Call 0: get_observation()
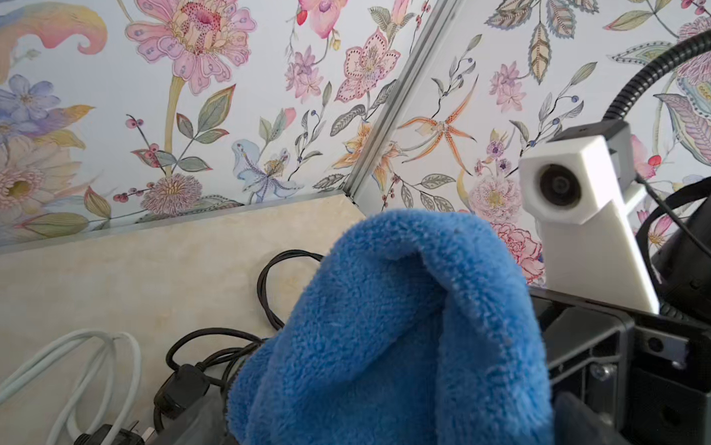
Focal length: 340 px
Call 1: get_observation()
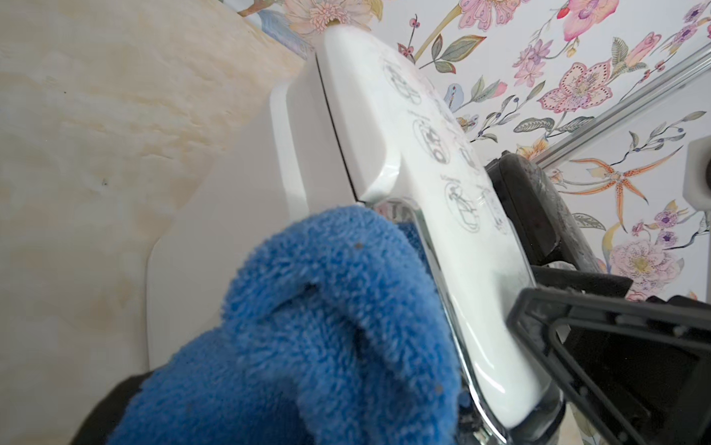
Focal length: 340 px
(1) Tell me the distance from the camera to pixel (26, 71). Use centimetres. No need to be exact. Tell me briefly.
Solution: 29 cm, roughly.
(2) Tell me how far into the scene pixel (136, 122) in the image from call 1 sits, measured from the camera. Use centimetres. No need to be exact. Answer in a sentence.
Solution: I'd say 33 cm.
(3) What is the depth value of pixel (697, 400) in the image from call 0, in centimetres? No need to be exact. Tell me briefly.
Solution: About 12 cm from the camera.
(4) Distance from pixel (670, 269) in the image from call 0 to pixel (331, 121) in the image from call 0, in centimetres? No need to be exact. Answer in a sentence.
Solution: They're about 65 cm apart.
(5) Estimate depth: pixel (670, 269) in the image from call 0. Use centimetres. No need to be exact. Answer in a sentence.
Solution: It's roughly 17 cm from the lens.
